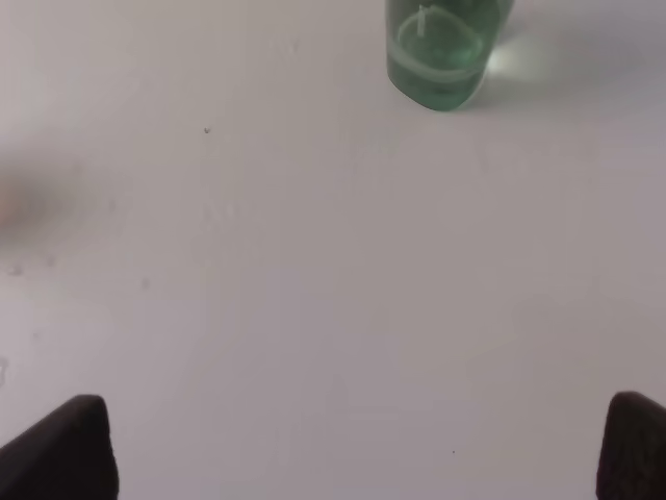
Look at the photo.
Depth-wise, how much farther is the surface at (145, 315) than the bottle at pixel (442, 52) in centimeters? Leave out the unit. 7.1
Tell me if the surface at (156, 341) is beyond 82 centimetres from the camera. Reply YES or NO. NO
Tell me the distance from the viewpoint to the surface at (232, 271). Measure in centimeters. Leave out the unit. 42.5
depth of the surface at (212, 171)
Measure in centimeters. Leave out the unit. 43.4
